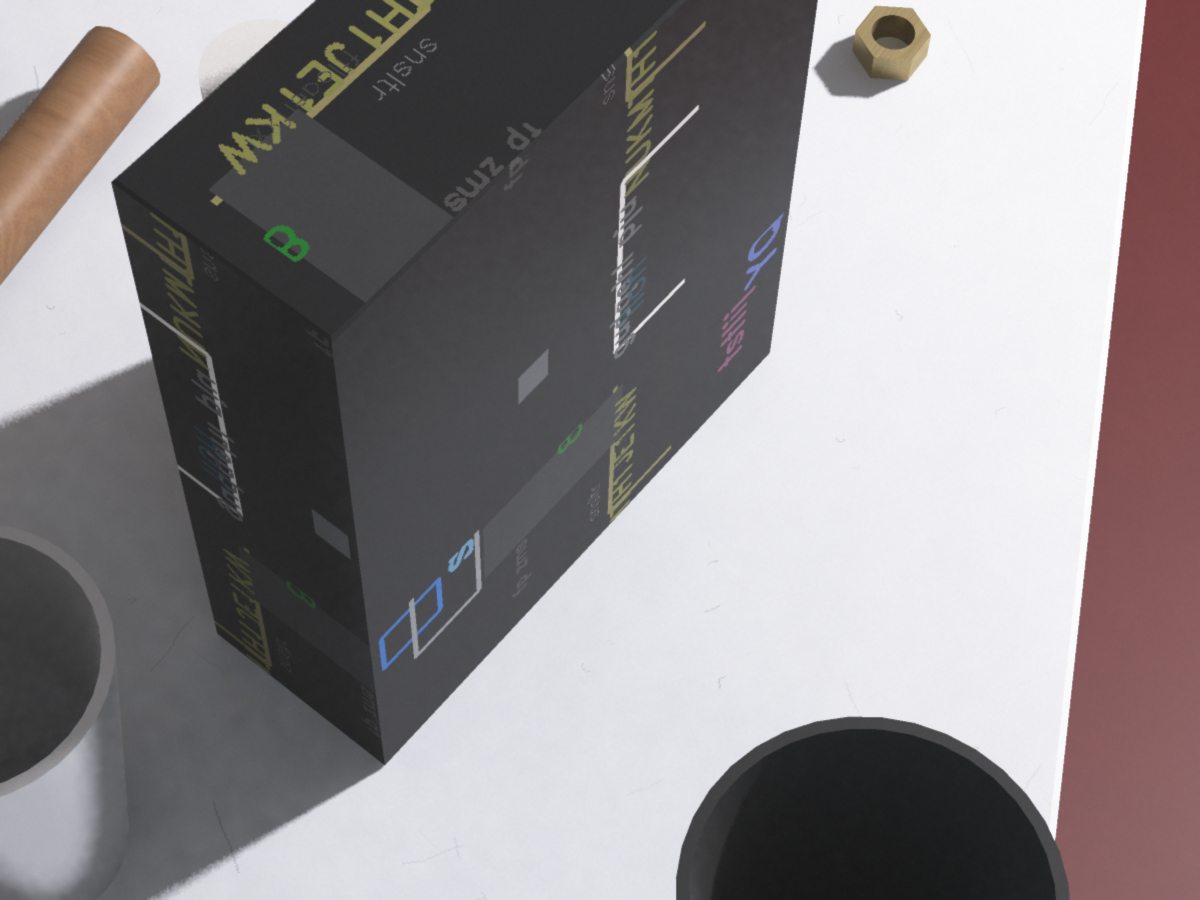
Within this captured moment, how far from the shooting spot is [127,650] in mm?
705

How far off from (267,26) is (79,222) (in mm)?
159

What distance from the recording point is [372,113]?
21.32 inches

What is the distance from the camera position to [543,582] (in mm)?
707

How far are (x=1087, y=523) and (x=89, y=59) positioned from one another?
30.6 centimetres

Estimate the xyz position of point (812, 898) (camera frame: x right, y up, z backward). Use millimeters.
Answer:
(52, -109, -663)

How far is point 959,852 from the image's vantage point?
24.68 inches

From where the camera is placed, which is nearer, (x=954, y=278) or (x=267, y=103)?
(x=267, y=103)

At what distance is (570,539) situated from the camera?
0.705m

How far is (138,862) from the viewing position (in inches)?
26.61

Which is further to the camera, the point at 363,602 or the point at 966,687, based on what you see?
the point at 966,687

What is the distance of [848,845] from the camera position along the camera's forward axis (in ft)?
2.113

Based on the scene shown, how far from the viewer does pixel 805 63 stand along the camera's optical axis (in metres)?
0.639

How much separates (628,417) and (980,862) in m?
0.144

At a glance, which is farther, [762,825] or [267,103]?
[762,825]

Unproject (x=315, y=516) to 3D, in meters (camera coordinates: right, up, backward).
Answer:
(-0.062, -0.014, -0.591)

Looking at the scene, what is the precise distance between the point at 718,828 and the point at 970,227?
9.45 inches
